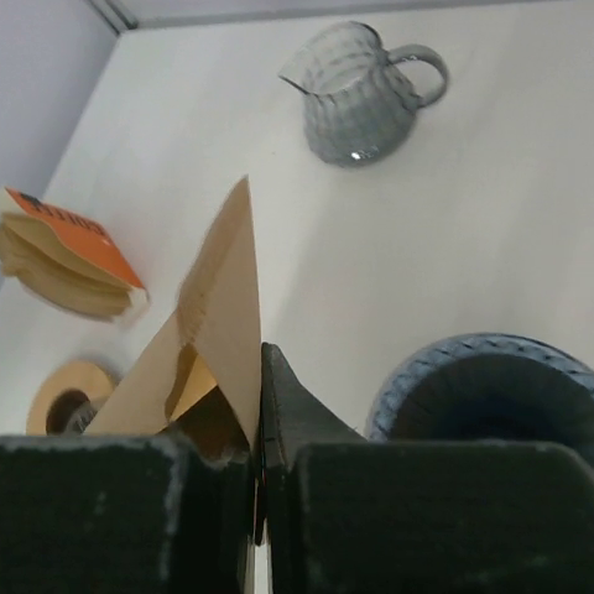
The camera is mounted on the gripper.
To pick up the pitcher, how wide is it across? 0.119 m
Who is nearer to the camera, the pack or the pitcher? The pitcher
